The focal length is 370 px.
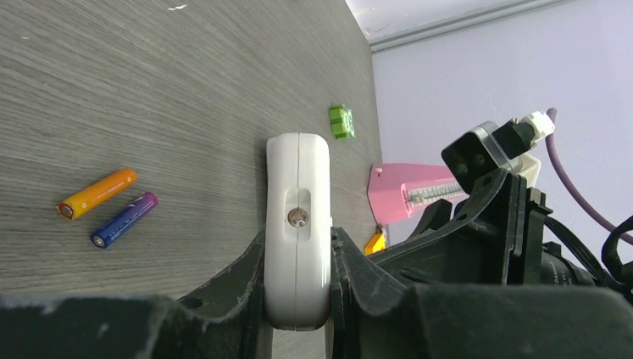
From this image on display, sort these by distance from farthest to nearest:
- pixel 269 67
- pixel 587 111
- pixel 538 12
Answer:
pixel 538 12 → pixel 587 111 → pixel 269 67

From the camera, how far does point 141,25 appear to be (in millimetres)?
241

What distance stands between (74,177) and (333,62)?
20.28 inches

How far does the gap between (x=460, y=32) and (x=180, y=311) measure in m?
1.022

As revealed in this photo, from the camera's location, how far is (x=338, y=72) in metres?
0.654

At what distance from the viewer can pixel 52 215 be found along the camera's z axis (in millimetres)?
171

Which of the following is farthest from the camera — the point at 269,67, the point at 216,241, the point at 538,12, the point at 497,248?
the point at 538,12

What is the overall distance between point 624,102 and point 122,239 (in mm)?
946

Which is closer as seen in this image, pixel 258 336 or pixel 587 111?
pixel 258 336

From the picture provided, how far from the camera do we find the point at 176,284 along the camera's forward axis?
9.34 inches

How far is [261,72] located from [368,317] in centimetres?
35.9

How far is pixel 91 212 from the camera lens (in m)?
0.190

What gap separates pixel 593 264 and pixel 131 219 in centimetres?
27.4

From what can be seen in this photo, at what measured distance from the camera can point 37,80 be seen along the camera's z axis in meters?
0.174

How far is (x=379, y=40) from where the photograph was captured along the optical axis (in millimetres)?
970

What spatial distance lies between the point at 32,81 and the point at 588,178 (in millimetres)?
915

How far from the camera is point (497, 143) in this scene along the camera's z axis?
0.248 m

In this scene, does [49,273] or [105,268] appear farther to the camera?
[105,268]

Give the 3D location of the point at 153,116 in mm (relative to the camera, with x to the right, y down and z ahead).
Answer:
(-107, -41, 240)

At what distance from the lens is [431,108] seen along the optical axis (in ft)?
2.987

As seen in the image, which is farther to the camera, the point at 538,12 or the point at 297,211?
the point at 538,12

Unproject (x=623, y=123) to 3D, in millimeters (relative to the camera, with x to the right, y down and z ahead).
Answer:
(627, -114, 751)

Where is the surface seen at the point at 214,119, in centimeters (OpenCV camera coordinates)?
(-8.4, -4.9, 30.0)
